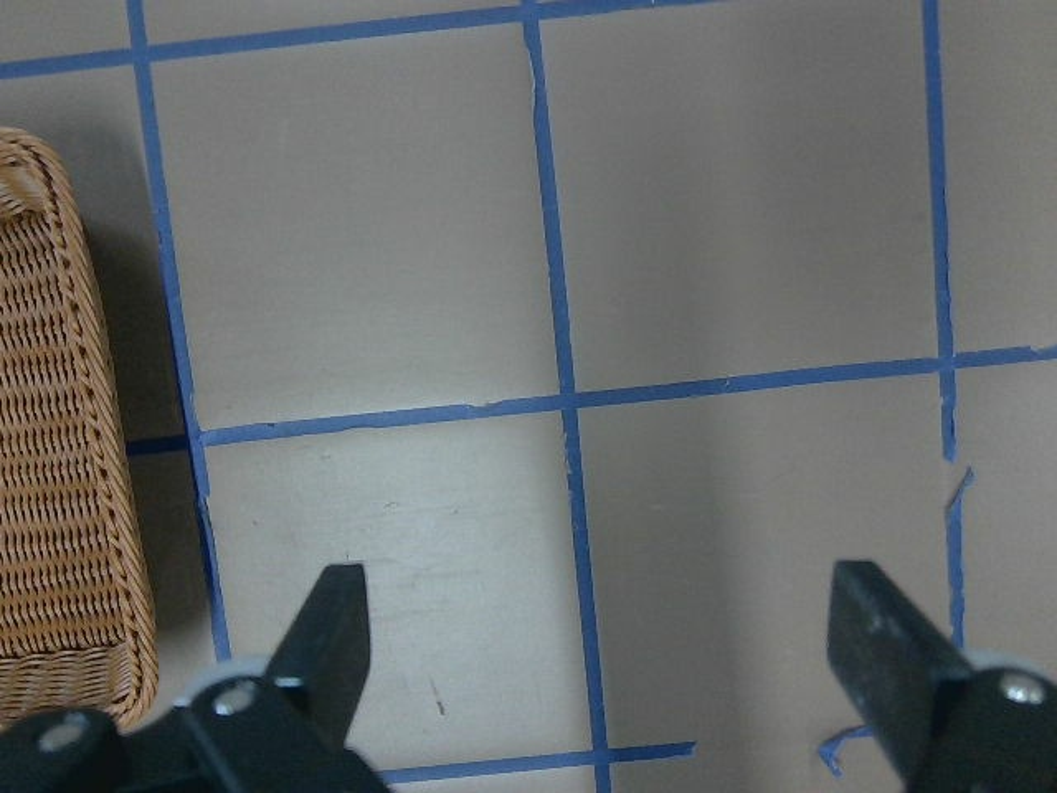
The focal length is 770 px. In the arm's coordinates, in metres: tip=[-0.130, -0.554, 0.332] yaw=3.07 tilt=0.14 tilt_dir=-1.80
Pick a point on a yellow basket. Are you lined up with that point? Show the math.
Yellow basket: pixel (75, 587)
Where the gripper would land: (562, 420)
Offset right in the picture ≈ -0.301 m
Offset up in the picture ≈ -0.096 m
Picture right, in the arm's axes = (cos(yaw), sin(yaw)) = (cos(3.07), sin(3.07)) = (-0.997, 0.072)
Picture up, in the arm's axes = (-sin(yaw), cos(yaw)) = (-0.072, -0.997)
Move = offset right · picture right + offset up · picture up = -0.301 · (-0.997, 0.072) + (-0.096) · (-0.072, -0.997) = (0.307, 0.074) m
Target = tip + move = (-0.130, -0.554) + (0.307, 0.074) = (0.177, -0.480) m
Distance to move = √(0.307² + 0.074²) = 0.316 m
Lined up (within 0.02 m)? 0.316 ≥ 0.02, so no
